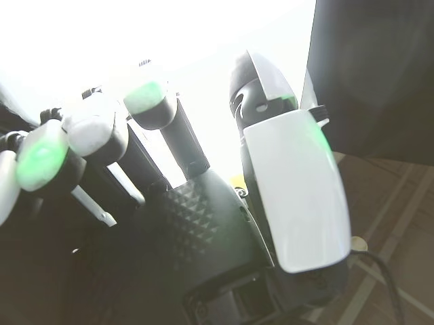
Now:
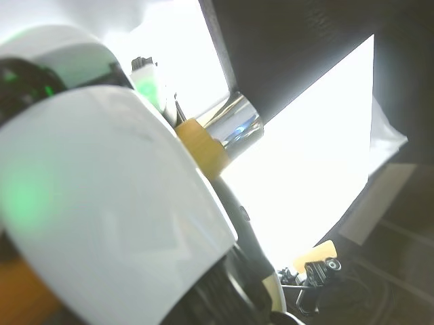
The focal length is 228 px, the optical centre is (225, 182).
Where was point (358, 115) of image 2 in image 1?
[292, 82]
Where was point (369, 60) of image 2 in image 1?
[309, 29]
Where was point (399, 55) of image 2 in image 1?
[333, 35]
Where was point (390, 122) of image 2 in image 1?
[319, 101]
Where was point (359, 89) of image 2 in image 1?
[296, 56]
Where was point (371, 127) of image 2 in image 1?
[302, 100]
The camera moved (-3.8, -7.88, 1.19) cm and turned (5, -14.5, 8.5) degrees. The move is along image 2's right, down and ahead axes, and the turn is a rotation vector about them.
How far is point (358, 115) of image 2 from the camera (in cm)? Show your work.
In image 1: (292, 82)
Lens distortion: small
Corrected for the turn = (292, 82) rotated by (-5, 14.5, -8.5) degrees = (341, 82)
Parallax in y = 82 - 115 = -33 px
Pixels from centre = 82 - 182 = -100 px
Depth = (focal length · move down - pixels from centre · move ahead) / parallax = (228 · (-7.88) - (-100) · 1.19) / (-33) = (-1796.64 - (-119)) / (-33) = -1677.64 / (-33) = 50.8 cm
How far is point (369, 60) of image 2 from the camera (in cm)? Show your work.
In image 1: (309, 29)
Lens distortion: too large to triangulate
Depth ≈ 43.5 cm
